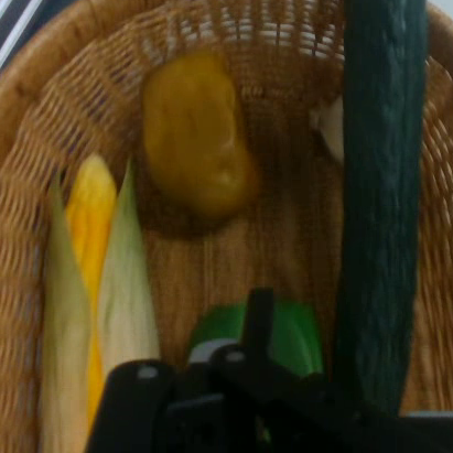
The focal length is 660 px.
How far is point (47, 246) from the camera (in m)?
0.33
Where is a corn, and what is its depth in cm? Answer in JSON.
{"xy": [94, 288], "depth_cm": 31.6}
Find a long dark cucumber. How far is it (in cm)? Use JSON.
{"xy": [383, 143], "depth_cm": 29.1}
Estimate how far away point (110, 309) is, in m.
0.31
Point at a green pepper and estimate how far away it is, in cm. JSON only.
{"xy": [287, 333], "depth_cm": 31.9}
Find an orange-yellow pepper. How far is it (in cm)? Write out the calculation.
Pixel: (194, 139)
Endpoints: (171, 61), (219, 218)
Size in the image = √((219 − 171)² + (218 − 61)²) = 164 px
Real size ≈ 8.4 cm
Distance = focal length × real size ÷ size in the image = 660 × 8.4 ÷ 164 = 33.8 cm
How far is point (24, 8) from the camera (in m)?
0.50
